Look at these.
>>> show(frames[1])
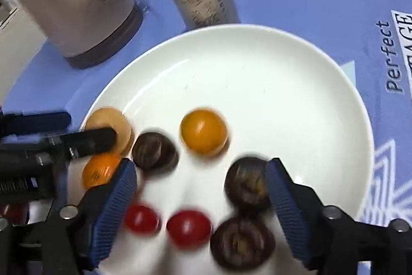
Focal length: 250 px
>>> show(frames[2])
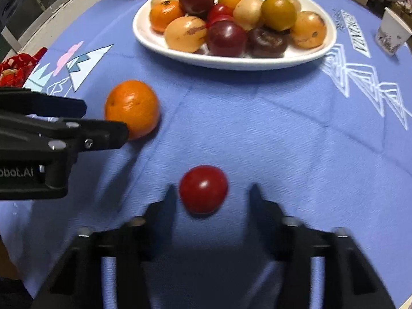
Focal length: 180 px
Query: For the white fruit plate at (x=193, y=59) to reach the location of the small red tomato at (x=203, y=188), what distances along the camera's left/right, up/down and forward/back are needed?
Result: Right by 0.9cm, down by 9.3cm, back by 2.3cm
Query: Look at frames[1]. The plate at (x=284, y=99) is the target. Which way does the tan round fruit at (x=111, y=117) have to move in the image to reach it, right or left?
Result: Right
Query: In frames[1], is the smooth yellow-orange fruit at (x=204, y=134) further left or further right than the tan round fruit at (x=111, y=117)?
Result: Right
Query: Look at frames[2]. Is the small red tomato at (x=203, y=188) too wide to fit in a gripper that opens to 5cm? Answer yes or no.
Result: No
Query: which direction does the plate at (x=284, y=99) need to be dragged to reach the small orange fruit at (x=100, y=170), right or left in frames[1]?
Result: Left
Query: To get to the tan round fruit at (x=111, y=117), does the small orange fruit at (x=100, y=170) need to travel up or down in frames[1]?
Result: Up
